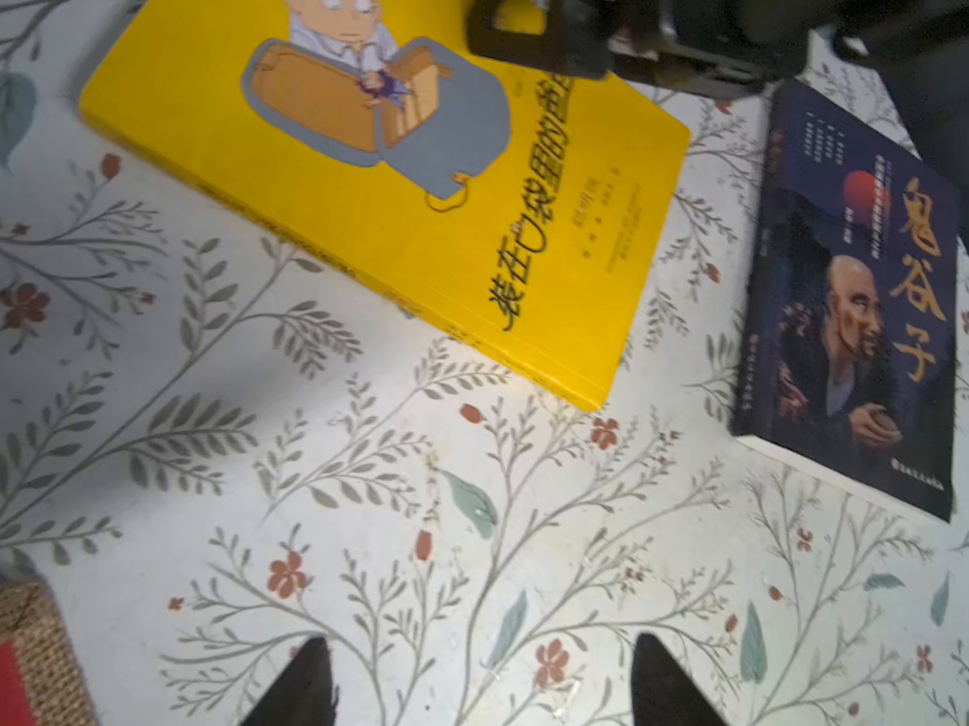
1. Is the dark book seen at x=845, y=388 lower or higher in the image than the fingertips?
higher
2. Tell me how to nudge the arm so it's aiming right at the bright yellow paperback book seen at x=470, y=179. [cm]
left by 0.3 / up by 5.6
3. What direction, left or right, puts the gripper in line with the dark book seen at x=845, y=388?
right
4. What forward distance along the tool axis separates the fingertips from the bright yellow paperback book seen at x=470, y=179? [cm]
15.9
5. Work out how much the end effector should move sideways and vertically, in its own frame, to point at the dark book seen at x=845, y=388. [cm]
right by 19.4 / down by 4.5
